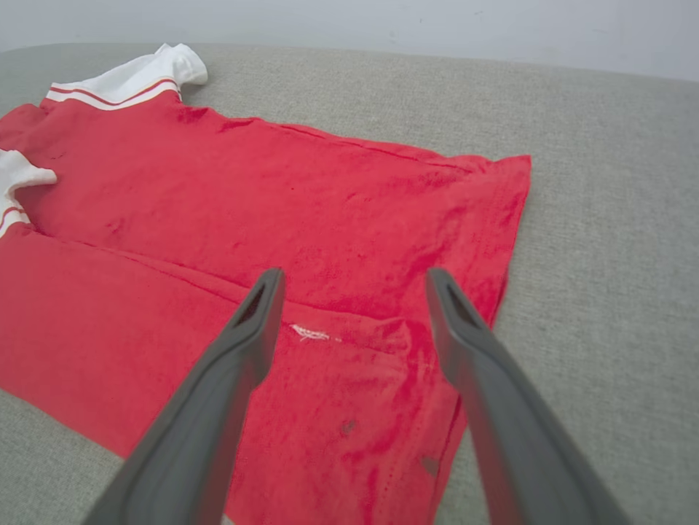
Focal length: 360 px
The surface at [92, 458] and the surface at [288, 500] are four inches apart.
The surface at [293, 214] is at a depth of nine inches.
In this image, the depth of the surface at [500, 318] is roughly seven inches.
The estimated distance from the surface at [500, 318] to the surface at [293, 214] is five inches.
